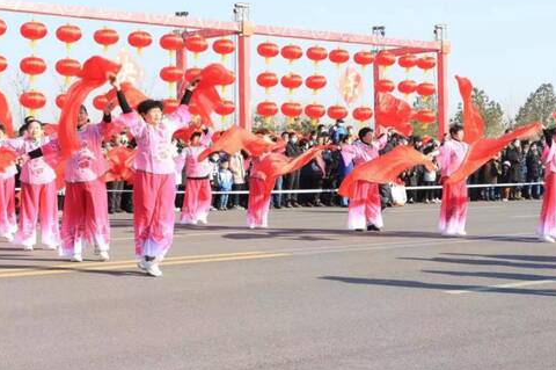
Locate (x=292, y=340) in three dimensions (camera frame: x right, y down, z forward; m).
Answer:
(0.10, 1.03, 7.14)

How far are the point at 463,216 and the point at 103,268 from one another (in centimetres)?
660

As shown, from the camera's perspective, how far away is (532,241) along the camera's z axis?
1477 centimetres

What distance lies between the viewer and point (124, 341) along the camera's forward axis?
7050 millimetres

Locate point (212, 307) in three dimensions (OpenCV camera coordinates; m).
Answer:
(-0.51, 0.96, 8.48)

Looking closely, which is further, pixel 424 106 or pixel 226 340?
pixel 424 106

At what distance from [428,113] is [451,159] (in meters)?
12.0

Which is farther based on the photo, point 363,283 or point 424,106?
point 424,106

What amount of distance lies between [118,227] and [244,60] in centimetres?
787

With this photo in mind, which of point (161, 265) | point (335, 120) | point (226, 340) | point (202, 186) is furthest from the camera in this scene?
point (335, 120)

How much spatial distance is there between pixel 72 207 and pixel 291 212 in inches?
415

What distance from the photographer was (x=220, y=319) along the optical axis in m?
7.93

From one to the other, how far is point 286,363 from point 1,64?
14.9 meters

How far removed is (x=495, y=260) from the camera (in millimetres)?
12322

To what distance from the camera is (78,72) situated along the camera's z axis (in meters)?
11.5

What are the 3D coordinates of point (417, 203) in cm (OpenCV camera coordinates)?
(342, 45, 2641)

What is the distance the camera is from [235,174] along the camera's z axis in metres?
24.1

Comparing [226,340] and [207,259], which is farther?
[207,259]

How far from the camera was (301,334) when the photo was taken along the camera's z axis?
735cm

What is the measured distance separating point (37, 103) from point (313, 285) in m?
11.6

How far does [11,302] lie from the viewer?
8706 millimetres

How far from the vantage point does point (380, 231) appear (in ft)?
54.6

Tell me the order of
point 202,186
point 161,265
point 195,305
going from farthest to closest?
point 202,186, point 161,265, point 195,305
